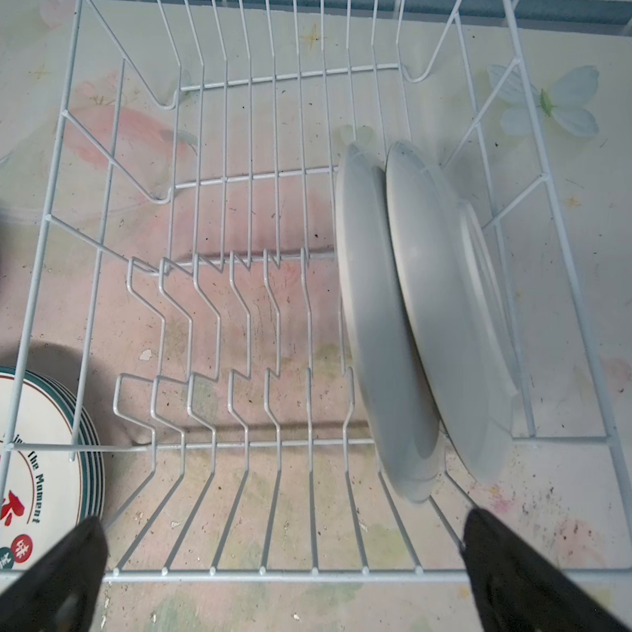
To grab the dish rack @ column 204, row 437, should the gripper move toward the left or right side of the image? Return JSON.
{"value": "left"}

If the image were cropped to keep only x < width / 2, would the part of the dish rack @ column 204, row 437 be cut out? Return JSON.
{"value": "no"}

